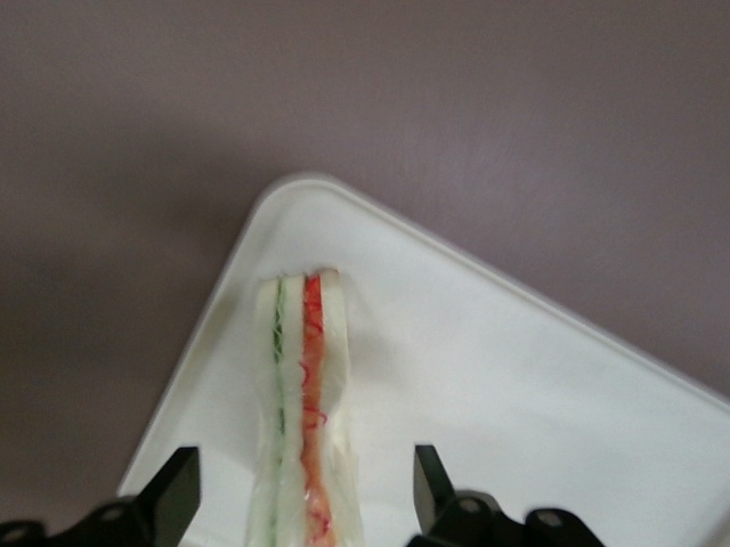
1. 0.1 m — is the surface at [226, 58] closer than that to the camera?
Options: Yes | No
No
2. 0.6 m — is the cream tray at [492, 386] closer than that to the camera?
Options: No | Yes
Yes
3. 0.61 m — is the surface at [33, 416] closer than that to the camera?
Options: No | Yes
Yes
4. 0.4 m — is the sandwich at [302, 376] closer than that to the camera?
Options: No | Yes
Yes
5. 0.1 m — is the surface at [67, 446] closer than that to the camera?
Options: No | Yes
No
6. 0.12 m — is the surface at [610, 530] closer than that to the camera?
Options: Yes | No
No
